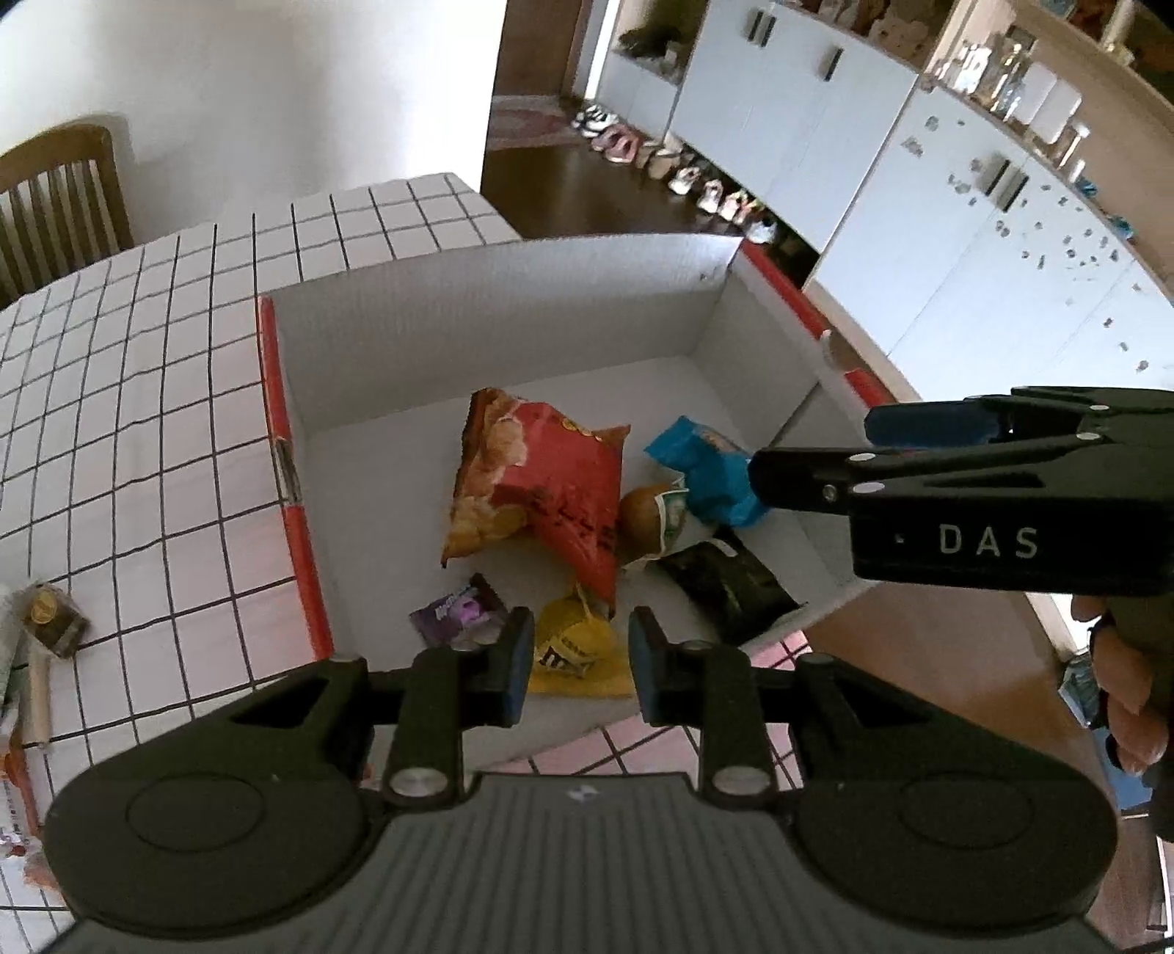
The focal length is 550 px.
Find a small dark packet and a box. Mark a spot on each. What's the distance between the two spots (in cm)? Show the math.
Small dark packet: pixel (723, 577), depth ≈ 26.4 cm
Box: pixel (617, 329), depth ≈ 33.7 cm
Difference across the image ≈ 15.2 cm
Depth difference = 33.7 - 26.4 = 7.3 cm
Straight-line distance = √(difference across the image² + depth difference²) = √(15.2² + 7.3²) = 16.9 cm
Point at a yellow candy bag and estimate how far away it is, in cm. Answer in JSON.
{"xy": [580, 657], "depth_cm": 22.8}
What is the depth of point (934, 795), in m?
0.048
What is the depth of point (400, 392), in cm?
30.1
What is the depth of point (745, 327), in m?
0.328
